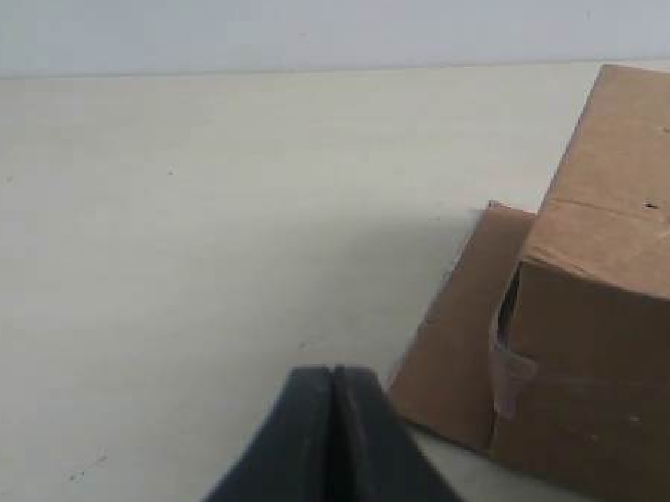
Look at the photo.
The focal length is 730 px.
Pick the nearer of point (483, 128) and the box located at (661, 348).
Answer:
The box located at (661, 348)
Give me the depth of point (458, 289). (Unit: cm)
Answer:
41.4 centimetres
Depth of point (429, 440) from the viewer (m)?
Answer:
0.337 metres
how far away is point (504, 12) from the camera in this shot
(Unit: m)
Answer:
0.633 metres
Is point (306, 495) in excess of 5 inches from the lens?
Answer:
No
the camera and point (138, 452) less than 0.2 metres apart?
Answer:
No
